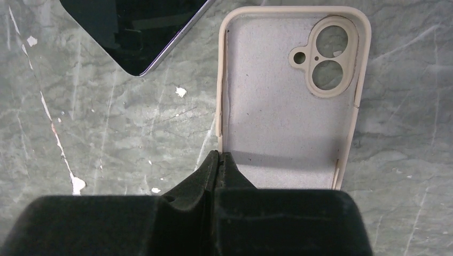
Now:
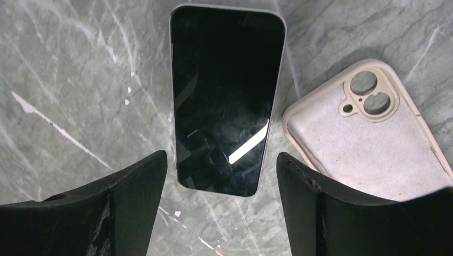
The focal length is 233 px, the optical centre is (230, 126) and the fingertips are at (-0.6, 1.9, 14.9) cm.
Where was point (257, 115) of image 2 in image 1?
out of view
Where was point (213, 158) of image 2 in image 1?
out of view
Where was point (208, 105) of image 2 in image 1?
out of view
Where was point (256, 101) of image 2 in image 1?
out of view
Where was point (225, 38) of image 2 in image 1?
out of view
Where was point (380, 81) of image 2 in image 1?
[347, 51]
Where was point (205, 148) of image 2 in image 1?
out of view
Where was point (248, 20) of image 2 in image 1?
out of view
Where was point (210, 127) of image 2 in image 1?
out of view
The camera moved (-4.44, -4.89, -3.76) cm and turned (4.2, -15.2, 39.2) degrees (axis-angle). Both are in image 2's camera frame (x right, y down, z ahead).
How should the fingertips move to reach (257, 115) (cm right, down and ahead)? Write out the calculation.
In image 1: out of view, so can't triangulate
Depth: about 16.5 cm
Right of the camera = (x - centre x) * depth / focal length = (257 - 230) * 16.5 / 233 = 1.9 cm
Down from the camera = (y - centre y) * depth / focal length = (115 - 126) * 16.5 / 233 = -0.8 cm
From the fingertips = (right, down, depth) - fingertips = (1.9, -0.8, 16.5) - (-0.6, 1.9, 14.9) = (2.5, -2.7, 1.6) cm
Between the fingers? no
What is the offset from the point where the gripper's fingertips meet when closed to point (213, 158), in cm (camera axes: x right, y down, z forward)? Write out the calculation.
In image 1: out of view, so can't triangulate
Depth: about 18.8 cm
Right of the camera = (x - centre x) * depth / focal length = (213 - 230) * 18.8 / 233 = -1.4 cm
Down from the camera = (y - centre y) * depth / focal length = (158 - 126) * 18.8 / 233 = 2.6 cm
From the fingertips = (right, down, depth) - fingertips = (-1.4, 2.6, 18.8) - (-0.6, 1.9, 14.9) = (-0.8, 0.7, 3.9) cm
Between the fingers? no
